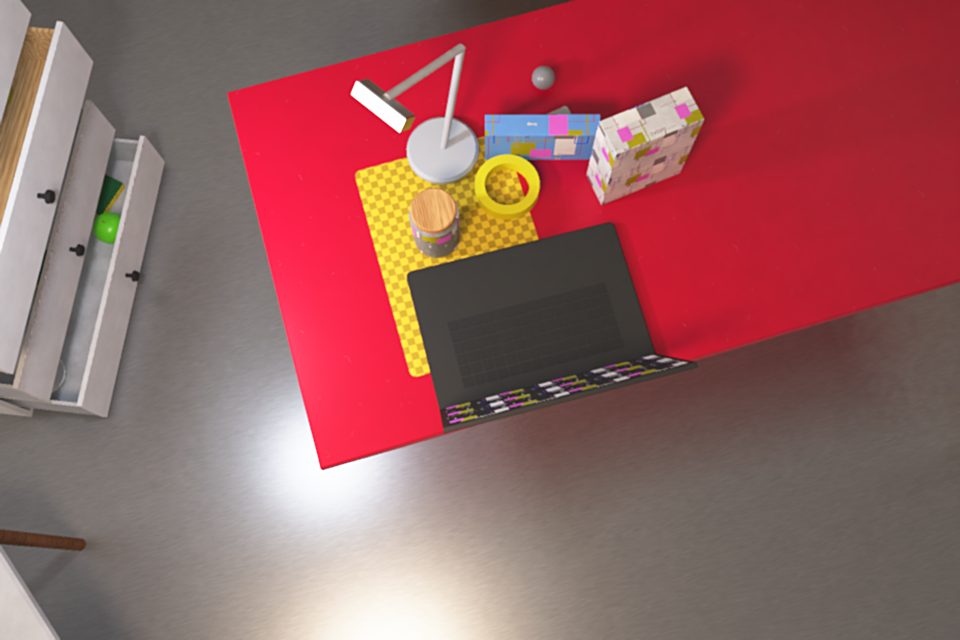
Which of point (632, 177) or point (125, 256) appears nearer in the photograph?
point (632, 177)

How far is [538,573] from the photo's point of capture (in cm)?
211.7

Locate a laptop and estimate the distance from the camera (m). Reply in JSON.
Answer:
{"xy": [533, 327], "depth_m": 1.495}

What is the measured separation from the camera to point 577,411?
221.8 centimetres

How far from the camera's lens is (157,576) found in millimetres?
2124

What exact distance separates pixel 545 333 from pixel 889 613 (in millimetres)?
1190

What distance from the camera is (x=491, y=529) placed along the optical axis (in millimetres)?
2145

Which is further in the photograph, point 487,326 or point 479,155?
point 479,155

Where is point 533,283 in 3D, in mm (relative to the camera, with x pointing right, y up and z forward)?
(87, 59, 1515)

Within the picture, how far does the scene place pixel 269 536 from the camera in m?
2.15

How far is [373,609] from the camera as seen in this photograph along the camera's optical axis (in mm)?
2099

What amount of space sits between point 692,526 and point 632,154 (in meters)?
1.06

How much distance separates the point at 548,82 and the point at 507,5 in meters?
1.03

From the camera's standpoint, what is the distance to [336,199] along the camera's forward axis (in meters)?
1.57

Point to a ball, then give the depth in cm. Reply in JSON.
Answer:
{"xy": [543, 77], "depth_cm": 159.1}

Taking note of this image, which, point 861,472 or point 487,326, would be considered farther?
point 861,472

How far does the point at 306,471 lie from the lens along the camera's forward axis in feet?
7.17

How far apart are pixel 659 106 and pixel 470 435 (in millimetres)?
1041

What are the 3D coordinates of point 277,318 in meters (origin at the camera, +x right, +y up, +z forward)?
(-0.498, 0.004, 2.289)
